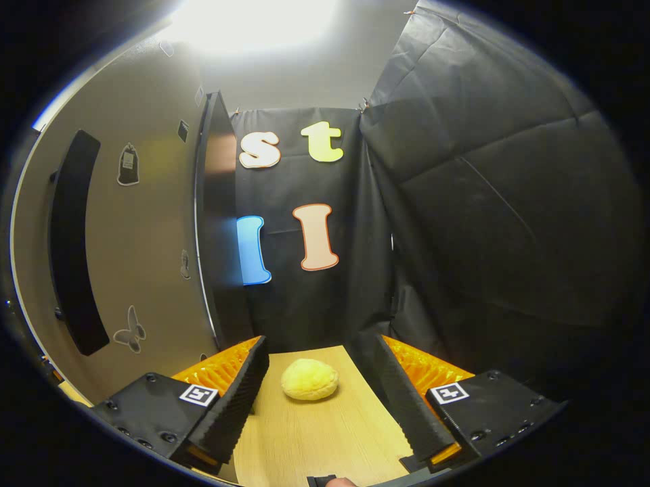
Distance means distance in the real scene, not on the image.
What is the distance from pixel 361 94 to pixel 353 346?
5.517ft

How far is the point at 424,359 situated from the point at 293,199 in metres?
0.91

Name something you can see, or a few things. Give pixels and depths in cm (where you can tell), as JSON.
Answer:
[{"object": "black cloth wall", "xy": [495, 223], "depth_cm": 35.7}, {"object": "bright ceiling light", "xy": [254, 20]}]

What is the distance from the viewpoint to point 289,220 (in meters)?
0.92

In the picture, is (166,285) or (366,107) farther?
(366,107)

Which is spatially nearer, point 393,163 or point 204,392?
point 204,392

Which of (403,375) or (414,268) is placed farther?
(414,268)

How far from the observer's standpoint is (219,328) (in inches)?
13.78

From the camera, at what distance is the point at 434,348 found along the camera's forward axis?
703 millimetres

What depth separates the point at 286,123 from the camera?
937 millimetres

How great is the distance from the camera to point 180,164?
0.924ft

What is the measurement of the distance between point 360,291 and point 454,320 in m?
0.50

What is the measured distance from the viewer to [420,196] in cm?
63.7

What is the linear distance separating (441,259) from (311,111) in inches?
40.98

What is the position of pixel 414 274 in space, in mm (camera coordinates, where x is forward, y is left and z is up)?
(818, -362, -143)

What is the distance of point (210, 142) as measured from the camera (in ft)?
1.23

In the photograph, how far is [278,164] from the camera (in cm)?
91.4

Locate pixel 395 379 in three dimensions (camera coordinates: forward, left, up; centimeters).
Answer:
(8.7, -3.8, -8.0)
